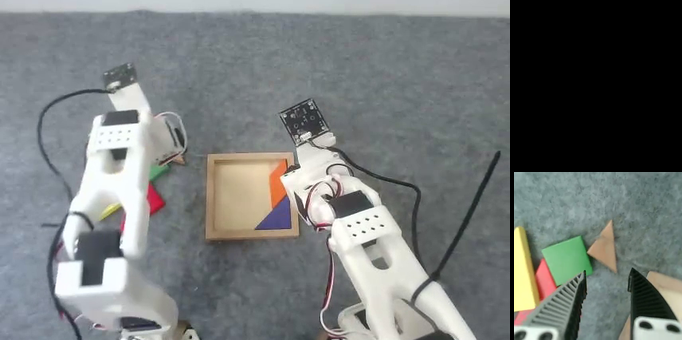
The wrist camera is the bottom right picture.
### Depth to the tan triangle at <604, 249>, please. (Unit: cm) Round it. Format: JSON
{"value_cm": 15}

### For this image, determine the depth of point <599, 241>. (Unit: cm) Round it. Format: JSON
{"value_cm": 15}

### Check whether the green square at <567, 259> lies at a greater depth than point <578, 308>. Format: JSON
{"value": true}

### Does point <590, 209> fall at a range of less than 7 centimeters from the camera? Format: JSON
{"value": false}

### What's the distance between the tan triangle at <604, 249> and the green square at <567, 259>? (Unit: cm) Round it. Format: JSON
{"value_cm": 4}

### Is point <650, 179> less than 6.9 centimeters out from the lens? Format: JSON
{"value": false}

### For this image, determine the depth of point <664, 330>. (Unit: cm) Round it. Format: JSON
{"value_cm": 7}

### What's the distance to point <559, 199> from the camera position? (Unit: cm) Round it. Format: JSON
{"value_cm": 14}

